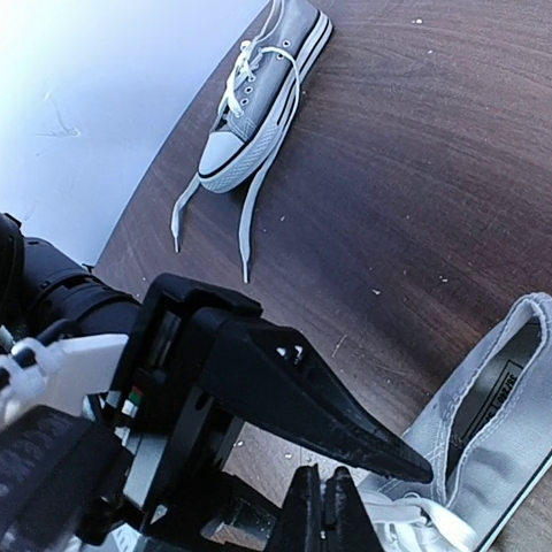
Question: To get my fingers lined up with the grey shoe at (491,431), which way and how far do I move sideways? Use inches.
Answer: 2.7 in to the right.

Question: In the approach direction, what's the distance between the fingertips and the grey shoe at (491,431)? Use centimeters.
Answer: Roughly 3.8 cm.

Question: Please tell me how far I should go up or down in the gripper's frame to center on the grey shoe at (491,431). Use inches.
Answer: 1.0 in down.

